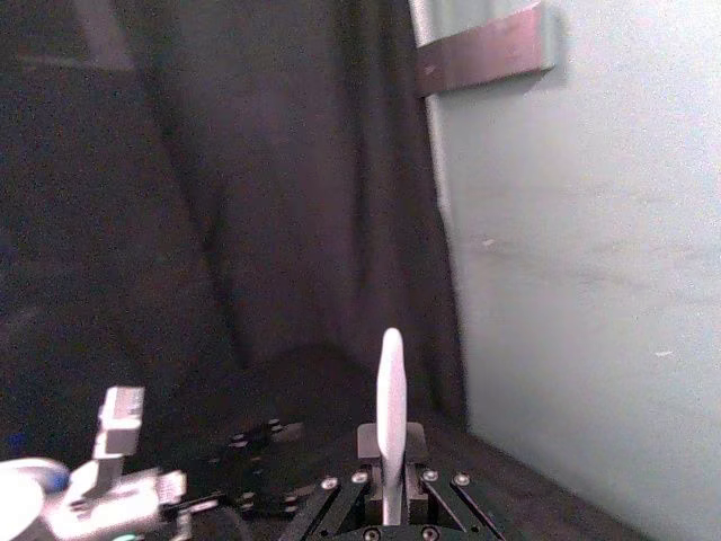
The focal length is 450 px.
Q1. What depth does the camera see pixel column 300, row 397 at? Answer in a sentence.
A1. I'd say 31.3 inches.

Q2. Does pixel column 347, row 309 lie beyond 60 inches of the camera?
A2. no

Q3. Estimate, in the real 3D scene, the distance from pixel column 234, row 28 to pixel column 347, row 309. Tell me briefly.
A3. Somewhere around 23.1 inches.

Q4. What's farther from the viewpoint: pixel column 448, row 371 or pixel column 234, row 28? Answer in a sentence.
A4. Pixel column 448, row 371 is more distant.

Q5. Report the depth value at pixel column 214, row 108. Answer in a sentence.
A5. It's 30.6 inches away.

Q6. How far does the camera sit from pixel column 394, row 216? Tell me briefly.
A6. Approximately 36.8 inches.

